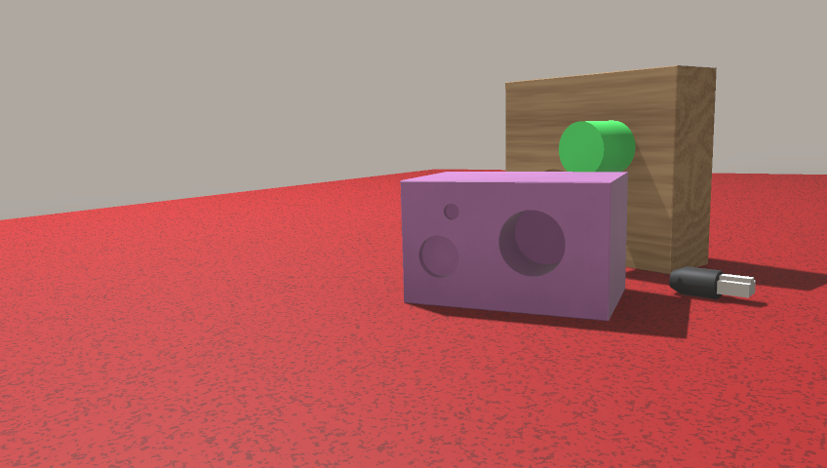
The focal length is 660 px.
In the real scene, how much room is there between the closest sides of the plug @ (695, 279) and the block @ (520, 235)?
roughly 2.3 cm
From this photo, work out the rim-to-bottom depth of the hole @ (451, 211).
roughly 0.3 cm
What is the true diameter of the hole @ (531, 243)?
roughly 3.2 cm
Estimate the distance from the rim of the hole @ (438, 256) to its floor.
roughly 0.4 cm
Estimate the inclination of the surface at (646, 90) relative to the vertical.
roughly 0°
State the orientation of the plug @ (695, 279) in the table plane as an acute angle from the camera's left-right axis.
roughly 41°
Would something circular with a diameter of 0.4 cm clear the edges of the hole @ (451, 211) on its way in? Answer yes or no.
yes
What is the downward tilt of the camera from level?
roughly 9°
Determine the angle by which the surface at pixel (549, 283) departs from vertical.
roughly 0°
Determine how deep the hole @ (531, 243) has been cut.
roughly 2.9 cm
